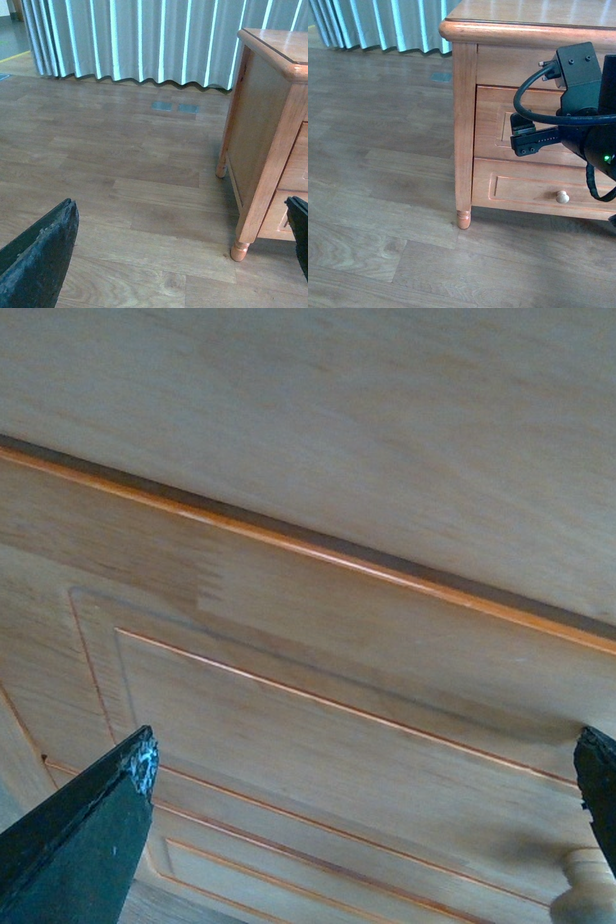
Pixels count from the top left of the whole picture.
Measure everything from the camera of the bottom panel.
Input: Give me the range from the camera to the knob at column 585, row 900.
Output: 11.5 centimeters
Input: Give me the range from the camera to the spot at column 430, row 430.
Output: 6.6 centimeters
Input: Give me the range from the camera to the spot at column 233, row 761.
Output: 15.0 centimeters
